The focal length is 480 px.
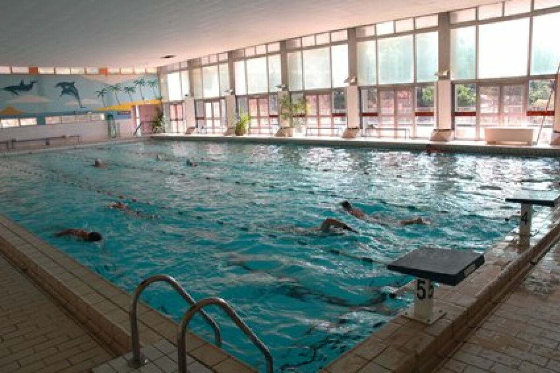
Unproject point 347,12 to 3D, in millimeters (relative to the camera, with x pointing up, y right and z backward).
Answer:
(5098, 1978, -14008)

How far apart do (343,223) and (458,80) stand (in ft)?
35.5

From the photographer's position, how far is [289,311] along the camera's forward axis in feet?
15.8

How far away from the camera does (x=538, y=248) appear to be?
16.2 ft

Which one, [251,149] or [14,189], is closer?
[14,189]

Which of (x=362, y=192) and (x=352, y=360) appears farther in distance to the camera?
(x=362, y=192)

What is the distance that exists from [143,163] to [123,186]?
4.27 meters

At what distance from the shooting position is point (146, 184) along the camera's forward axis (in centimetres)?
1220

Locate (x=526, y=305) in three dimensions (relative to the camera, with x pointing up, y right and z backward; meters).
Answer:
(-0.94, 1.95, -3.78)

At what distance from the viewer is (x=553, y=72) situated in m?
13.9

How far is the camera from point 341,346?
4.04 m

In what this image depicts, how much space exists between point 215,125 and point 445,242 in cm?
2116

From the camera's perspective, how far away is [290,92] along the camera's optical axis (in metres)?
21.6

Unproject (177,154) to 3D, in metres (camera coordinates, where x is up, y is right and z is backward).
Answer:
(1.22, -3.91, -18.23)

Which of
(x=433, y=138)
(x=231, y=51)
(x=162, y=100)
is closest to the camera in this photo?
(x=433, y=138)

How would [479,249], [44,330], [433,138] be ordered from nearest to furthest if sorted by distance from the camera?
[44,330]
[479,249]
[433,138]

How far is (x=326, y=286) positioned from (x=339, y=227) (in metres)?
1.99

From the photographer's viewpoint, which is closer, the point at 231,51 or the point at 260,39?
the point at 260,39

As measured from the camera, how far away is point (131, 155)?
18.8 m

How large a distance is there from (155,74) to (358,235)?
25510 mm

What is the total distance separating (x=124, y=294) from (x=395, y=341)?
2.47m

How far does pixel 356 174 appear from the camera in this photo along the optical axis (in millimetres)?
11789

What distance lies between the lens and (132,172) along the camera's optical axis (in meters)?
14.4
